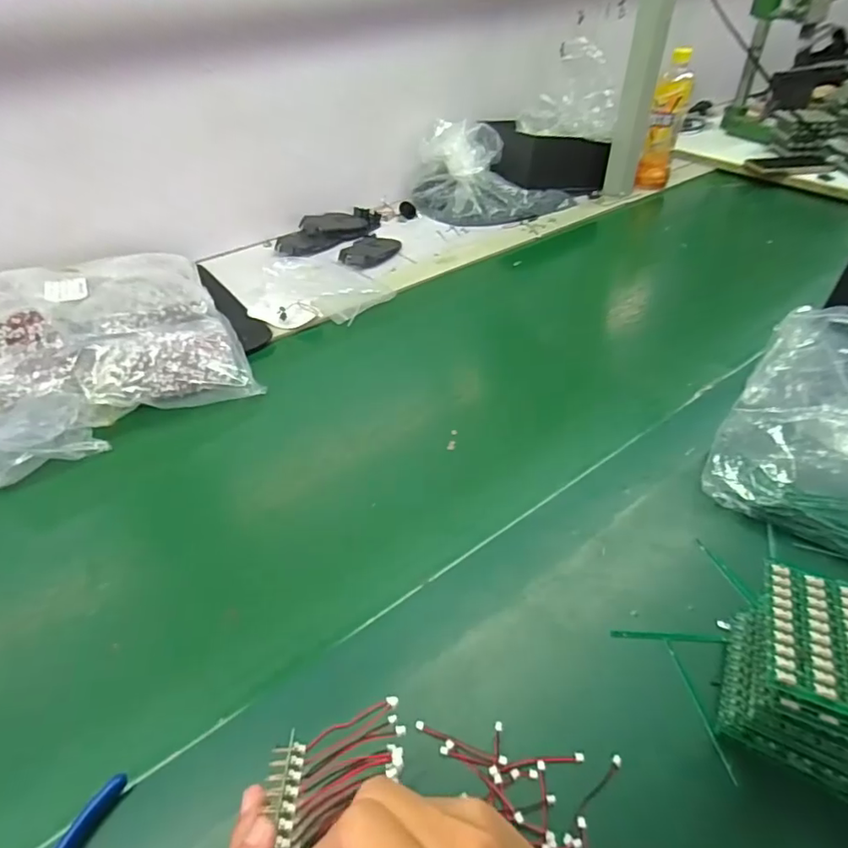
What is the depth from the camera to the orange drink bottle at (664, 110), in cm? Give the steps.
Opposite edges: (683, 47), (651, 190)
Real span parallel to the image plane ≈ 26.9 cm
Apparent span = sqrt((683 - 651)^2 + (190 - 47)^2) = 147 px
Focal length ≈ 540 px
Depth = focal length * real span / apparent span = 540 * 26.9 / 147 = 98.8 cm
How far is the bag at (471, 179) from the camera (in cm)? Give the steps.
Opposite edges: (410, 196), (572, 197)
Real span parallel to the image plane ≈ 28.7 cm
Apparent span = sqrt((572 - 410)^2 + (197 - 196)^2) = 162 px
Depth = focal length * real span / apparent span = 540 * 28.7 / 162 = 95.7 cm
